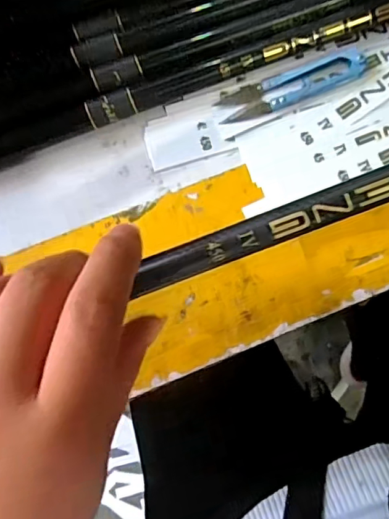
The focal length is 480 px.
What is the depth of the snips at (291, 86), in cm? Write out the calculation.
Endpoints: (220, 122), (368, 65)
Actual span ≈ 10.5 cm
Span in the image = √((368 - 220)² + (122 - 65)²) = 159 px
Depth = focal length · actual span / span in the image = 480 · 10.5 / 159 = 31.7 cm
